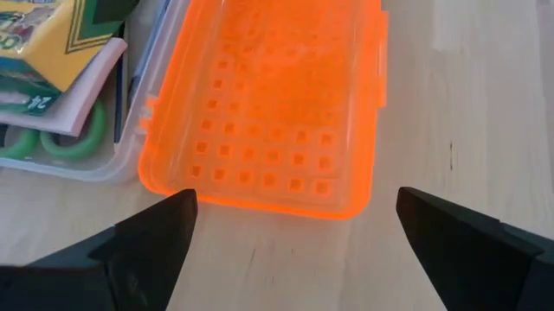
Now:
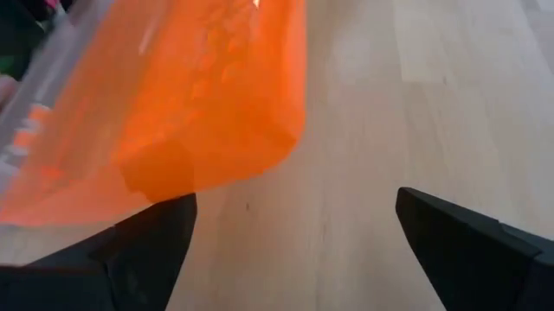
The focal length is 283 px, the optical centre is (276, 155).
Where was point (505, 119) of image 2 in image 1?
[496, 89]
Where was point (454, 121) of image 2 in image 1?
[462, 86]
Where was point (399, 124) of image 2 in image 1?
[423, 83]
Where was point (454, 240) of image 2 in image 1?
on the gripper
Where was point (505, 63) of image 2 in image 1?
[509, 47]
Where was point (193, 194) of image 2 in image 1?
on the gripper
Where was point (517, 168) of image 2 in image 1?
[495, 123]
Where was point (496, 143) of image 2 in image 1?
[486, 105]
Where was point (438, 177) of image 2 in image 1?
[442, 122]
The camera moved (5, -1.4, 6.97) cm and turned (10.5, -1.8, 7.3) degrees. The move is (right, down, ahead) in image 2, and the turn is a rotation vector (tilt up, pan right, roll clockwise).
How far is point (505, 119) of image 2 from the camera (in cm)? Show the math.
Match in image 1: (496, 89)
Lens distortion: small
Without the rotation = (496, 89) rotated by (-10.5, 1.8, -7.3) degrees = (496, 114)
Shift in x = 496 - 505 = -9 px, too small to triangulate
Depth ≈ 16.4 cm
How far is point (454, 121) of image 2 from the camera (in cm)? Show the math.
Match in image 1: (462, 86)
Lens distortion: small
Without the rotation = (462, 86) rotated by (-10.5, 1.8, -7.3) degrees = (461, 115)
Shift in x = 461 - 454 = 7 px, too small to triangulate
Depth ≈ 16.5 cm
